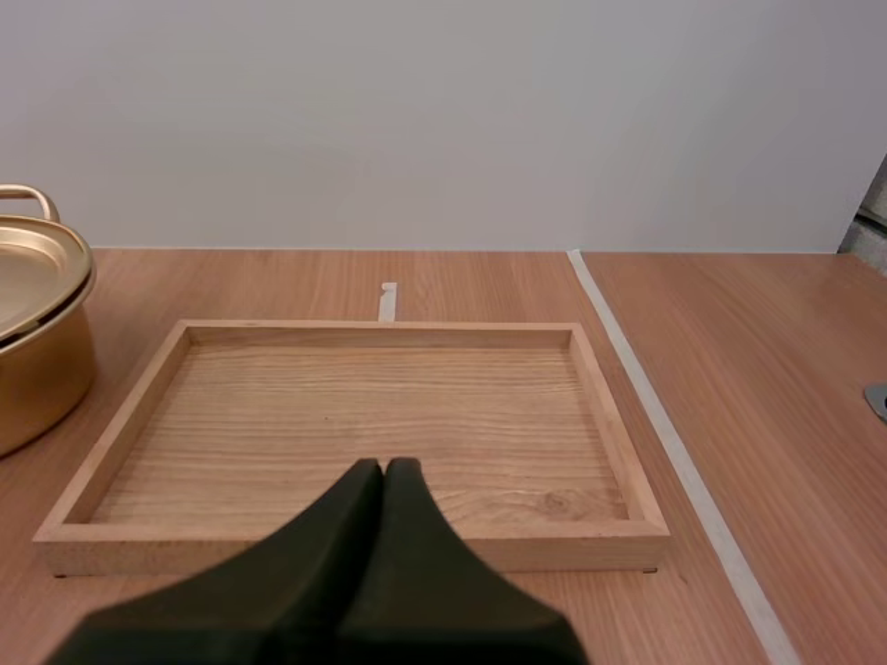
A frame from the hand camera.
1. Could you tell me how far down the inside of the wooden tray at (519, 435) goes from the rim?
16 mm
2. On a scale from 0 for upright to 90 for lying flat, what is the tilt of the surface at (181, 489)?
89°
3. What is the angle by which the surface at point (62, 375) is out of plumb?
13°
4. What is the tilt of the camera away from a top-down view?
55°
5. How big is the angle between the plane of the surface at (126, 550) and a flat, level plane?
84°
